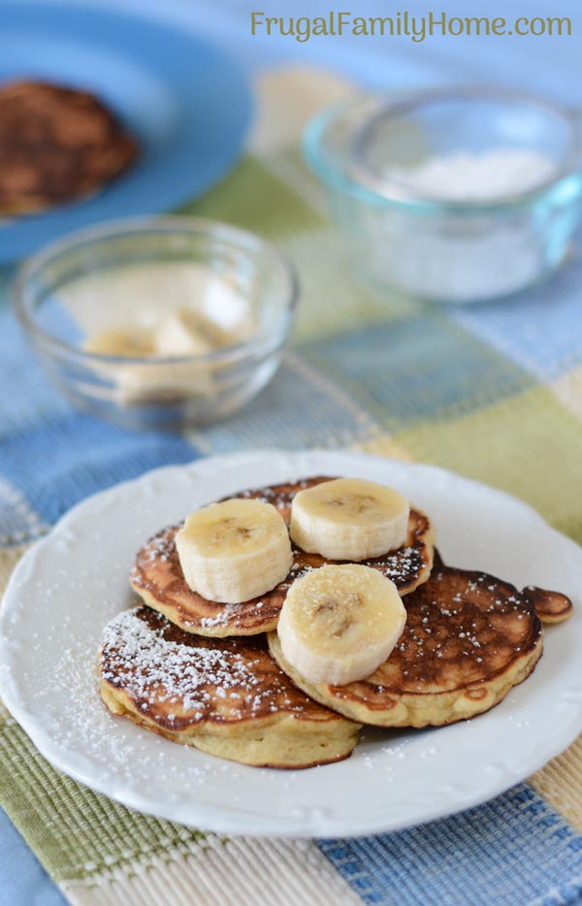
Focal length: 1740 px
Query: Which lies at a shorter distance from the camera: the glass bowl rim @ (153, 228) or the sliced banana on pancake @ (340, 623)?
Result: The sliced banana on pancake.
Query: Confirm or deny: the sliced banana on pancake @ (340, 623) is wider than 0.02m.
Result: Yes.
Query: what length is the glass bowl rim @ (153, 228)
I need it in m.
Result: 0.100m.
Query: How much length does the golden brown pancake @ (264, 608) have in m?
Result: 0.076m.
